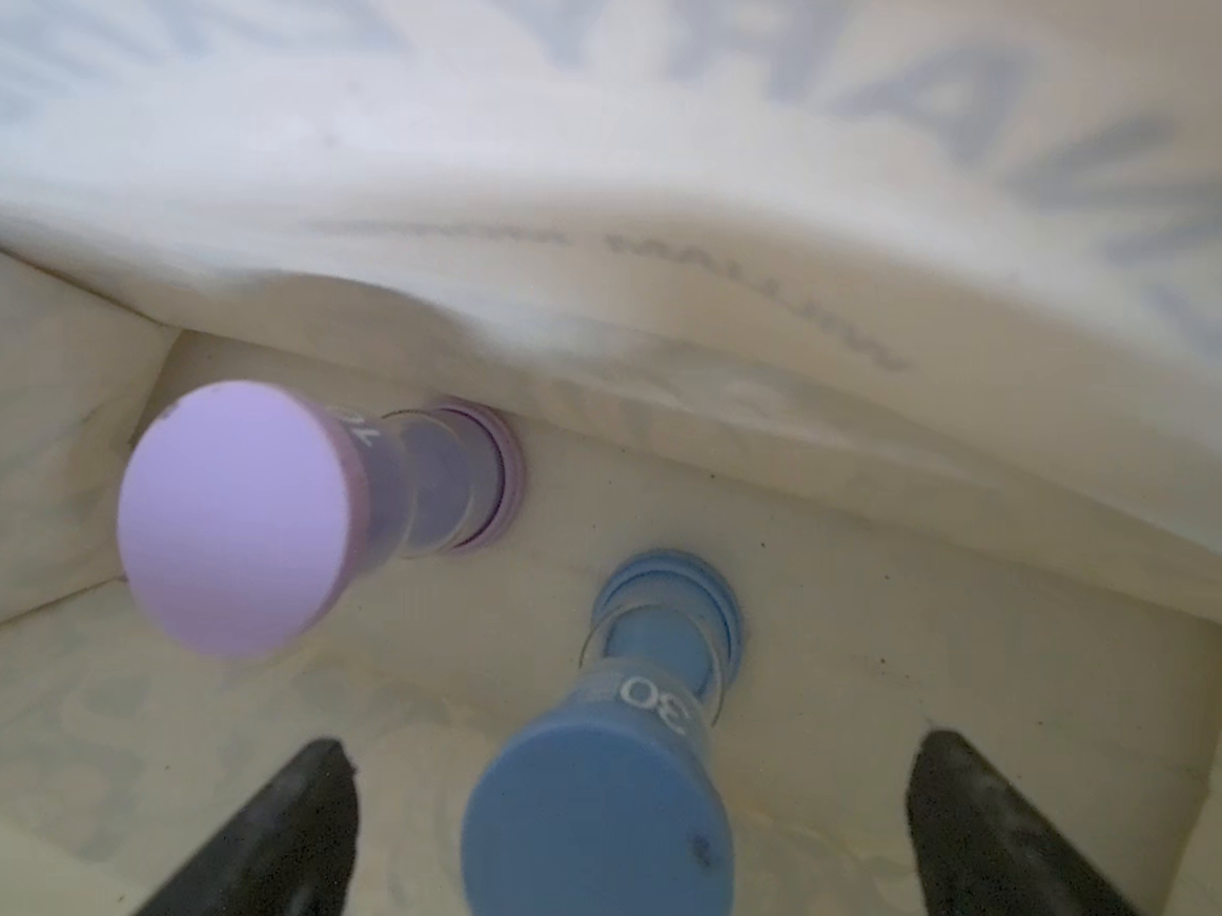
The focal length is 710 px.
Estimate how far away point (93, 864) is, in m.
0.14
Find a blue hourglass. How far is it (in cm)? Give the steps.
Pixel: (601, 847)
Edges: (483, 773), (713, 781)
Span in pixels = √((713 − 483)² + (781 − 773)²) = 230 px
Actual span ≈ 3.6 cm
Depth = focal length × actual span ÷ span in pixels = 710 × 3.6 ÷ 230 = 11.1 cm
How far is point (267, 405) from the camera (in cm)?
12.1
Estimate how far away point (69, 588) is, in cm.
20.0
